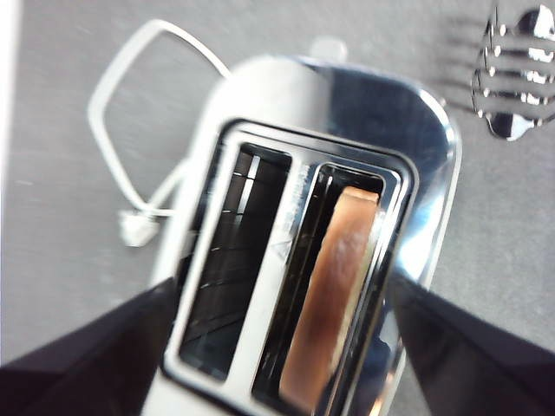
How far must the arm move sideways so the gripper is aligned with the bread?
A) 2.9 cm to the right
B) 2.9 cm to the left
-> A) 2.9 cm to the right
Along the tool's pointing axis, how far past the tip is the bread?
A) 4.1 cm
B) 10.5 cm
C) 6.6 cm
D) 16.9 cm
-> C) 6.6 cm
